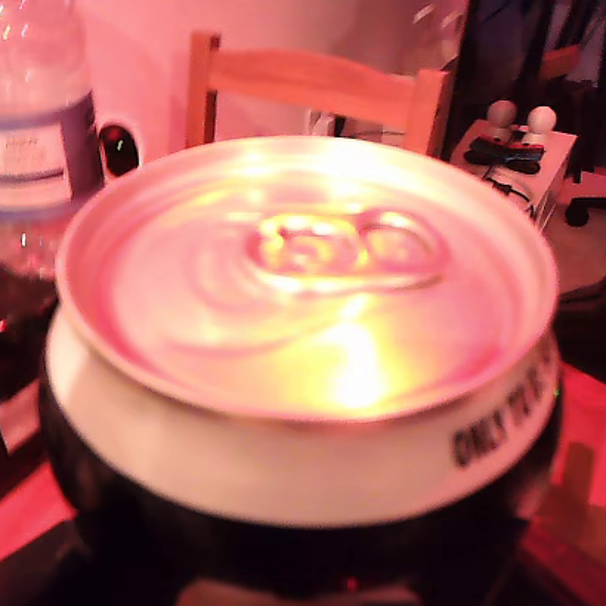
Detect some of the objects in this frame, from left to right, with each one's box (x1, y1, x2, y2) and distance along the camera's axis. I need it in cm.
1. wooden chair: [186, 31, 451, 155], 75.1 cm
2. white motion controller: [523, 106, 557, 145], 184.1 cm

